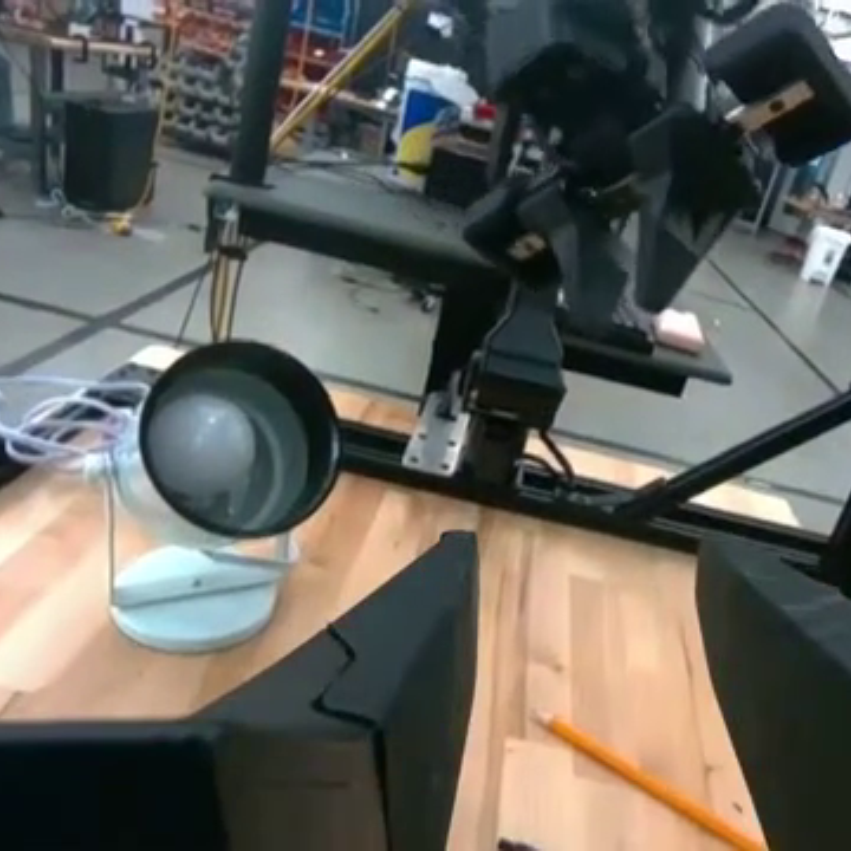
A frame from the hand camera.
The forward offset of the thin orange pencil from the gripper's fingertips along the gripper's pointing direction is 12.5in.
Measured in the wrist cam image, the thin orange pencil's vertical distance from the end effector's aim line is 12.2in down.
